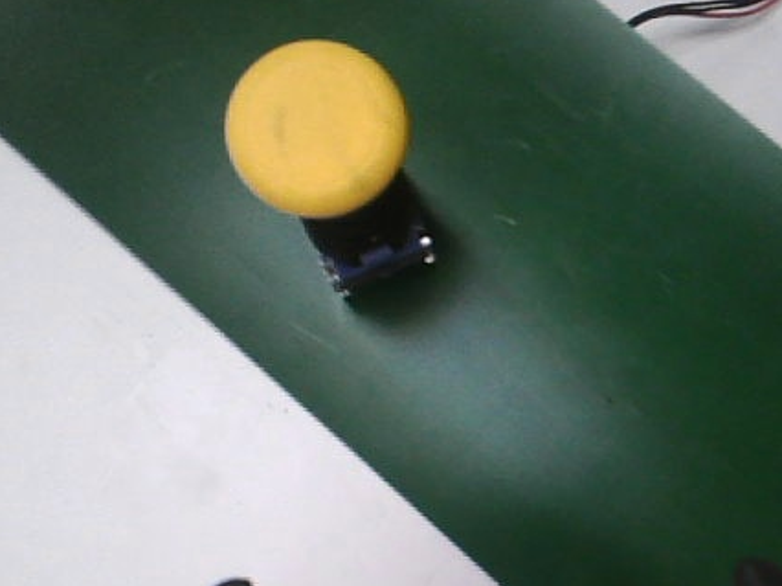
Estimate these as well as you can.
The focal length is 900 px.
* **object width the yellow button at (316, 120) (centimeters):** 3.6
